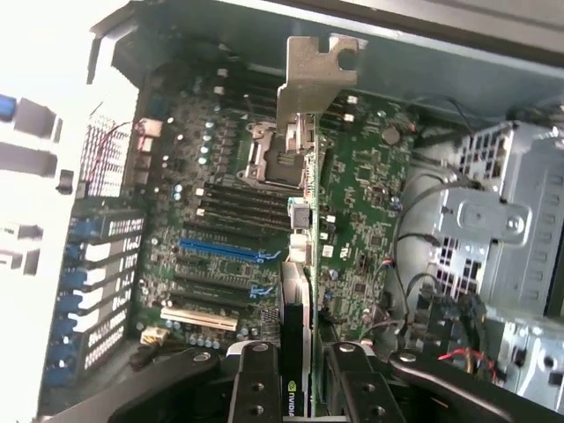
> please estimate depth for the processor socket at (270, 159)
It's roughly 0.396 metres from the lens.
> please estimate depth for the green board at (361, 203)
It's roughly 0.405 metres from the lens.
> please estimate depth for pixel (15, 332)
It's roughly 0.404 metres from the lens.
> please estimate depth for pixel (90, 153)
It's roughly 0.268 metres from the lens.
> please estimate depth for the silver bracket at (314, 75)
It's roughly 0.109 metres from the lens.
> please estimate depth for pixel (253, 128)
It's roughly 0.395 metres from the lens.
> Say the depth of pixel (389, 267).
About 0.401 metres from the camera.
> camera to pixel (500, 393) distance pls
About 0.082 metres from the camera.
